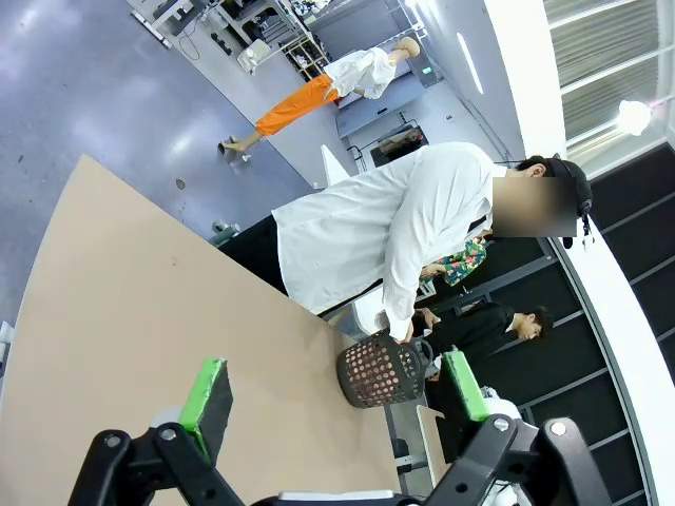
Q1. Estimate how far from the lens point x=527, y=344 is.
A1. Approx. 446 centimeters

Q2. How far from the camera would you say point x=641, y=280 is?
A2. Approx. 364 centimeters

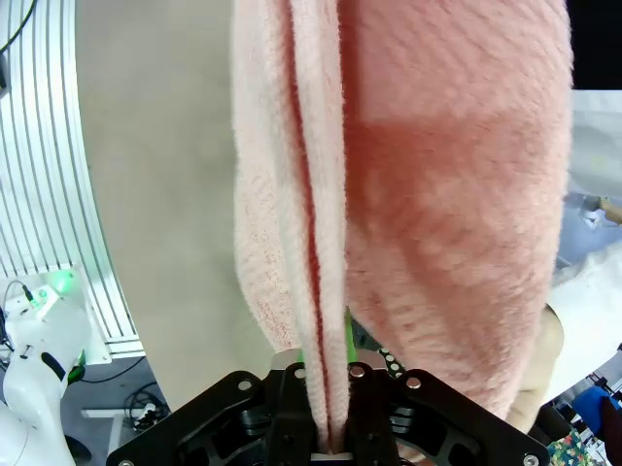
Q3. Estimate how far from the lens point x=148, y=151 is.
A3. Approx. 42 centimeters

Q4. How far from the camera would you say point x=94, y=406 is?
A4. Approx. 163 centimeters

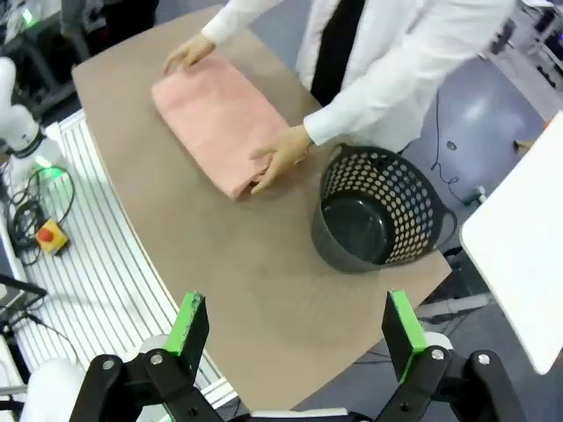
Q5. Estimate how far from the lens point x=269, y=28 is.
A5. Approx. 218 centimeters

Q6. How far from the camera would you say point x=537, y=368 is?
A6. Approx. 66 centimeters

